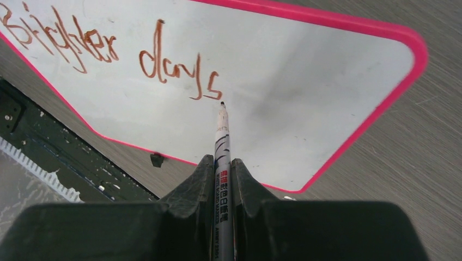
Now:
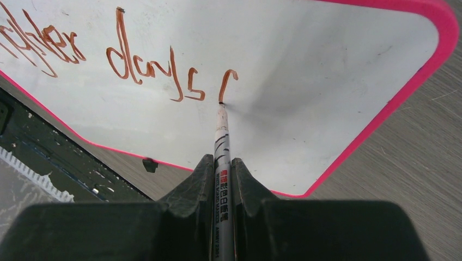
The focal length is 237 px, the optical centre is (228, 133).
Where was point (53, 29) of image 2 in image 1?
[95, 33]
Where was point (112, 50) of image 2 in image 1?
[145, 53]
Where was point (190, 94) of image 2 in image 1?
[208, 94]
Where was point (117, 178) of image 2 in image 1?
[124, 175]
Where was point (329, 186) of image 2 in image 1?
[325, 182]
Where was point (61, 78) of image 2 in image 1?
[90, 74]
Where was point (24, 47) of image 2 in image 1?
[63, 45]
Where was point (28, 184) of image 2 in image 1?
[35, 181]
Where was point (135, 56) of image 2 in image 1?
[165, 59]
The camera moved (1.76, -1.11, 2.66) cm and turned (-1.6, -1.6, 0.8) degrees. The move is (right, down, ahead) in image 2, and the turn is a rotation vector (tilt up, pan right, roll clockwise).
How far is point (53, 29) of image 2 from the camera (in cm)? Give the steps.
Same point in image 1: (95, 33)
Lens distortion: small
Corrected for the turn = (95, 33) rotated by (1.6, 1.6, -0.8) degrees = (101, 29)
Disparity in x = 101 − 53 = 48 px
Pixels from centre = 101 − 228 = -127 px
Depth = (focal length × move right − pixels from centre × move ahead) / disparity = (237 × 1.76 − (-127) × 2.66) / 48 = (417.12 − (-337.82)) / 48 = 754.94 / 48 = 15.7 cm
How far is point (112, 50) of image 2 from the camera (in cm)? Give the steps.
Same point in image 1: (145, 53)
Lens distortion: small
Corrected for the turn = (145, 53) rotated by (1.6, 1.6, -0.8) degrees = (150, 47)
Disparity in x = 150 − 112 = 38 px
Pixels from centre = 150 − 228 = -78 px
Depth = (focal length × move right − pixels from centre × move ahead) / disparity = (237 × 1.76 − (-78) × 2.66) / 38 = (417.12 − (-207.48)) / 38 = 624.6 / 38 = 16.4 cm
